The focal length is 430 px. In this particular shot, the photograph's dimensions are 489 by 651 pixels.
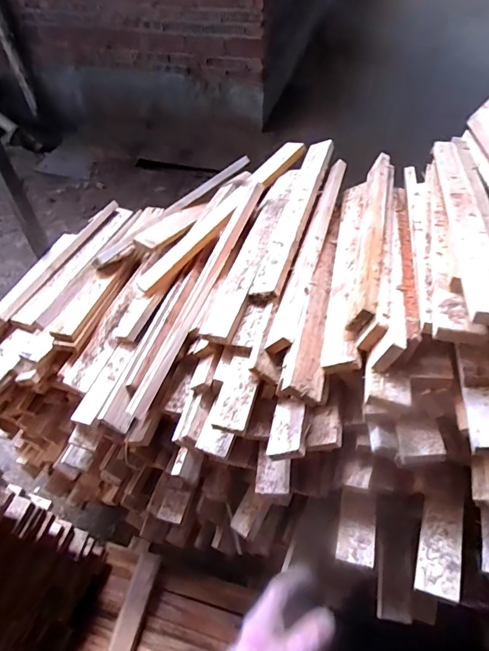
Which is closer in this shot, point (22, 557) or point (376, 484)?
point (376, 484)

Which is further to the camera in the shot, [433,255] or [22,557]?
[22,557]

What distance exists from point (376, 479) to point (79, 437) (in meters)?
0.534

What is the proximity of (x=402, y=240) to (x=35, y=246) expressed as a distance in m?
0.942

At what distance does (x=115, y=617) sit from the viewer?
1.020 metres

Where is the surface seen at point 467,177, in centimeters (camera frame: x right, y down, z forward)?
(35.0, -23.2, 66.4)

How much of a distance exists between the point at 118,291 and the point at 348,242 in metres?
0.531

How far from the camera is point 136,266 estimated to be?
3.433 ft

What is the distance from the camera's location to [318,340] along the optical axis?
64.4 centimetres

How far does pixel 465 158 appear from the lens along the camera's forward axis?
0.734 m

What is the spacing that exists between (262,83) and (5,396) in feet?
7.840

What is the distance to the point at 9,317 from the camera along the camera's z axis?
3.241 ft

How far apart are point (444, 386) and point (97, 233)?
3.273 feet

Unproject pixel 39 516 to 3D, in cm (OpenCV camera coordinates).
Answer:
(-37.0, 34.5, 77.7)

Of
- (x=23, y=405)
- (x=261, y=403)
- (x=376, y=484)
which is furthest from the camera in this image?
(x=23, y=405)

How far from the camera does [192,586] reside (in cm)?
110.0

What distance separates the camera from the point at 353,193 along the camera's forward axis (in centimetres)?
89.7

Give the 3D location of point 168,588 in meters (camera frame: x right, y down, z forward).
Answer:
(-0.184, 0.637, 1.040)

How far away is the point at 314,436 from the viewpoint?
61.0cm

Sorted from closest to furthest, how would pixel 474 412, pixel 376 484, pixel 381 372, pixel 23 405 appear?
pixel 474 412 → pixel 381 372 → pixel 376 484 → pixel 23 405

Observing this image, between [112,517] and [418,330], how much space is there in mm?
1177

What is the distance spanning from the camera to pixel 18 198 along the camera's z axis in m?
1.027

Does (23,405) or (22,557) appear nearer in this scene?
(22,557)
